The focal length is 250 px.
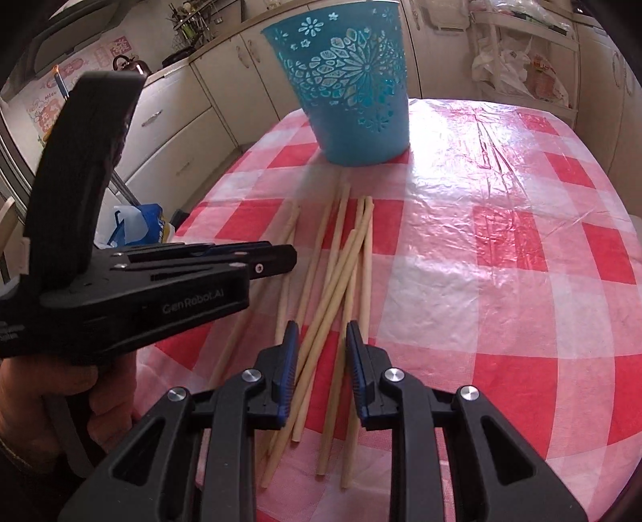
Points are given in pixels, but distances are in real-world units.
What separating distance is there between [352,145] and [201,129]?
132.3 centimetres

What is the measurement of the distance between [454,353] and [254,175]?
273 millimetres

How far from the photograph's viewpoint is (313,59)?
5.40 inches

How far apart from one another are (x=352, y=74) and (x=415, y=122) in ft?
0.495

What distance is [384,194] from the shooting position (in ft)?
0.635

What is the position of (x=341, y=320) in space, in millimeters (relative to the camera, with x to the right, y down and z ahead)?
(11, 30, 140)

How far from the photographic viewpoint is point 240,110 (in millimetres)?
1137

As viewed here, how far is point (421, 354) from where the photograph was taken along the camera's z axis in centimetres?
11.4

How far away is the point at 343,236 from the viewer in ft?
0.585

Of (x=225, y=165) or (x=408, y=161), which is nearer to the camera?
(x=408, y=161)

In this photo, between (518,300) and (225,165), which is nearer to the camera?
(518,300)

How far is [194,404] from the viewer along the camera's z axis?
0.065 meters

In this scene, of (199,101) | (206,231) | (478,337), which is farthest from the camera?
(199,101)

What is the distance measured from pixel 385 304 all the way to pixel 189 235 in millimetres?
214

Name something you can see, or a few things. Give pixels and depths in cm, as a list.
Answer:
- upright blue basket [352, 92]: 16.0 cm

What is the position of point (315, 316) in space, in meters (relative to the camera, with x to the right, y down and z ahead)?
(-0.004, 0.028, 0.142)

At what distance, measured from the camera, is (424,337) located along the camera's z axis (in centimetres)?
11.8

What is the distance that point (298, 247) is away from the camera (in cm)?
18.5
